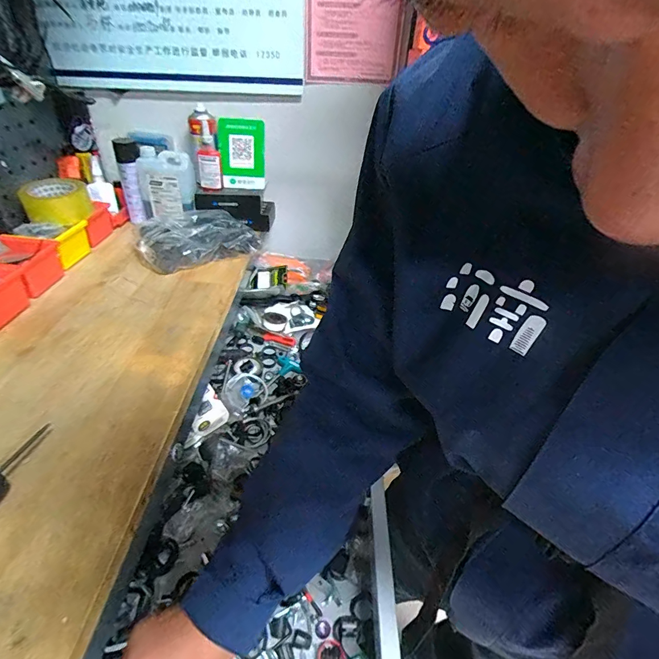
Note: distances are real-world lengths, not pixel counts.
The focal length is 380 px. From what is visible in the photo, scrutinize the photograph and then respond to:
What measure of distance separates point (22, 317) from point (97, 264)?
0.214m

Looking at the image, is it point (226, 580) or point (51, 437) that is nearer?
point (226, 580)

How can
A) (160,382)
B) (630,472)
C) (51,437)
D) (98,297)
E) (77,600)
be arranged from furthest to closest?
(98,297), (160,382), (51,437), (77,600), (630,472)

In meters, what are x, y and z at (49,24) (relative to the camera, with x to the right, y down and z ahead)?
(-0.514, -0.559, 0.703)

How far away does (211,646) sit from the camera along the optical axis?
0.334 meters

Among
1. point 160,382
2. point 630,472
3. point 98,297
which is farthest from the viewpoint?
point 98,297

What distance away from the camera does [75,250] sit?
2.594 feet

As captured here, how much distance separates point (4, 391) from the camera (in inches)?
20.50

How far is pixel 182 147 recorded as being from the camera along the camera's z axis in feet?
2.986

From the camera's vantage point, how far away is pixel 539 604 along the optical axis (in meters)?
0.322

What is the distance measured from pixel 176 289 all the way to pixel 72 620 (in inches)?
21.39

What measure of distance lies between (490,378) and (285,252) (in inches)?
34.31

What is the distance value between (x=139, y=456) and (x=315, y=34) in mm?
866

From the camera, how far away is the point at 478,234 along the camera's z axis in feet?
0.760

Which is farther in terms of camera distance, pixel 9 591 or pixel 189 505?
pixel 189 505

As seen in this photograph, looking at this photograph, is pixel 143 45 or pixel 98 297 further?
pixel 143 45

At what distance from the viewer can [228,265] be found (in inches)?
32.96

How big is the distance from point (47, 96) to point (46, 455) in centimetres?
69.2

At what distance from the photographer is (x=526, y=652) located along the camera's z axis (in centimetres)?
34.6

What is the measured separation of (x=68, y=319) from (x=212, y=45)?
63.2 centimetres

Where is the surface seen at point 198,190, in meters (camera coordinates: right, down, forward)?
(-0.311, -0.330, 0.914)

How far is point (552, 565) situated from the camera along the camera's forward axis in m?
0.305

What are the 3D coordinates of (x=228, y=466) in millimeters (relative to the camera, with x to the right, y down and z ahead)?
(-161, 218, 610)
